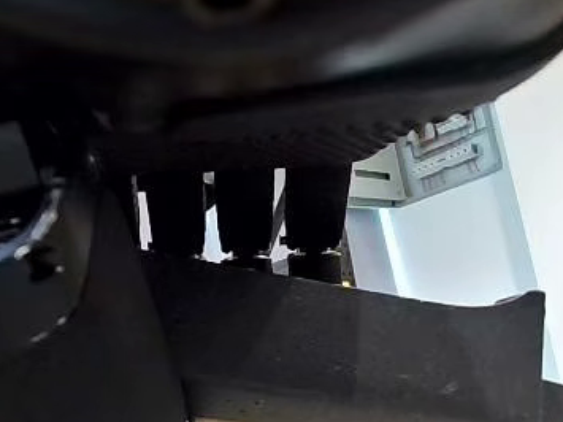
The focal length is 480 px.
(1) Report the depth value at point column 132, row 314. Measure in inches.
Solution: Its depth is about 2.5 in.
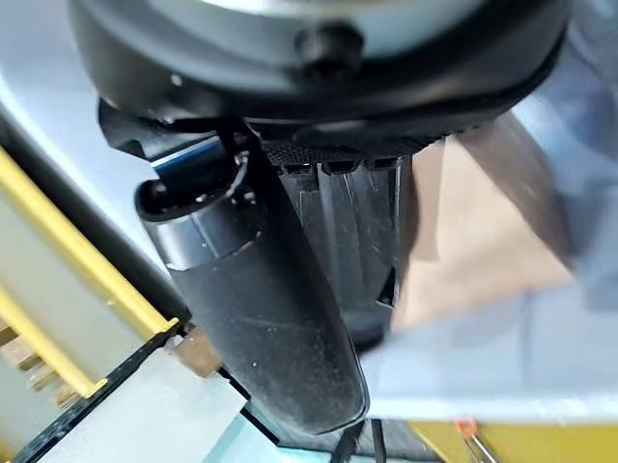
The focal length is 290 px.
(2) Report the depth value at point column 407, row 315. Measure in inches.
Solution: Its depth is about 11.3 in.
